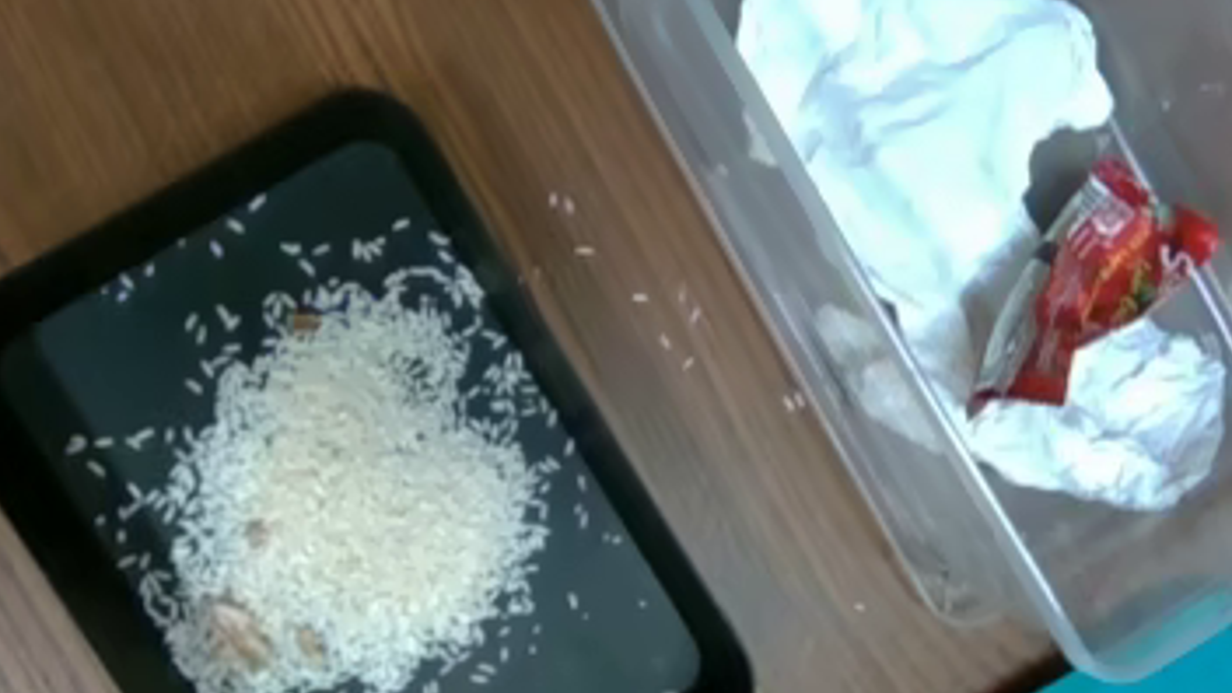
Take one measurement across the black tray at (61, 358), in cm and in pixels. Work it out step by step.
Real size ≈ 20.1 cm
Edge pixels: (112, 678), (576, 378)
Apparent size = √((576 - 112)² + (678 - 378)²) = 553 px
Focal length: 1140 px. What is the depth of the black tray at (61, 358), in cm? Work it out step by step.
Depth = focal length × real size / apparent size = 1140 × 20.1 / 553 = 41.4 cm
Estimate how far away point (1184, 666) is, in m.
0.48
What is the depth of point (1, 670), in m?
0.40
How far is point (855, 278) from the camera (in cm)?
36.5
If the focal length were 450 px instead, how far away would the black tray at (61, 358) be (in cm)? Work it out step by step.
Depth = focal length × real size / apparent size = 450 × 20.1 / 553 = 16.4 cm
